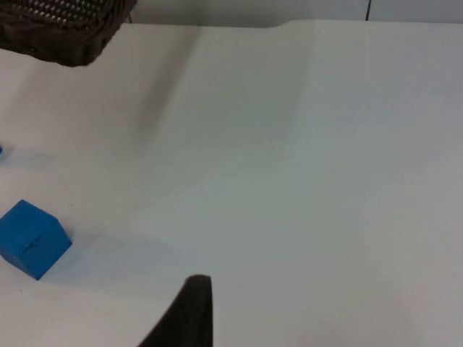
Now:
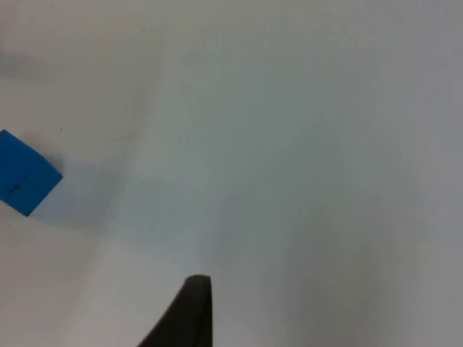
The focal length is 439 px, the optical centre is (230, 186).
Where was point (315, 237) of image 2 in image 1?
[308, 276]
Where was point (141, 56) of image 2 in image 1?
[143, 144]
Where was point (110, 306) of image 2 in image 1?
out of view
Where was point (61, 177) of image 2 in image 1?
[71, 244]
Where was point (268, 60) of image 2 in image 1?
[252, 139]
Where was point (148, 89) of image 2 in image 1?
[149, 168]
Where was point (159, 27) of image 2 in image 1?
[158, 122]
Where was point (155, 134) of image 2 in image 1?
[156, 202]
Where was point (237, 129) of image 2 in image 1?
[229, 193]
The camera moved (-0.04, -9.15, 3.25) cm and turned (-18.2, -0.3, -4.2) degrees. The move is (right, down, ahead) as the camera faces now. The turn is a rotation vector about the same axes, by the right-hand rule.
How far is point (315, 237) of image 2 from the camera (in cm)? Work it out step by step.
In image 1: (308, 276)
Lens distortion: small
With the camera's turn undone = (308, 276) rotated by (18.2, 0.3, 4.2) degrees = (308, 141)
Shift in y = 141 - 237 = -96 px
Pixels from centre = 141 - 186 = -45 px
Depth = (focal length * move down - pixels from centre * move ahead) / shift = (439 * (-9.15) - (-45) * 3.25) / (-96) = (-4016.85 - (-146.25)) / (-96) = -3870.6 / (-96) = 40.3 cm
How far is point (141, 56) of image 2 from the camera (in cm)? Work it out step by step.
In image 1: (143, 144)
Lens distortion: small
With the camera's turn undone = (143, 144) rotated by (18.2, 0.3, 4.2) degrees = (147, -13)
Shift in y = -13 - 56 = -69 px
Pixels from centre = -13 - 186 = -199 px
Depth = (focal length * move down - pixels from centre * move ahead) / shift = (439 * (-9.15) - (-199) * 3.25) / (-69) = (-4016.85 - (-646.75)) / (-69) = -3370.1 / (-69) = 48.8 cm
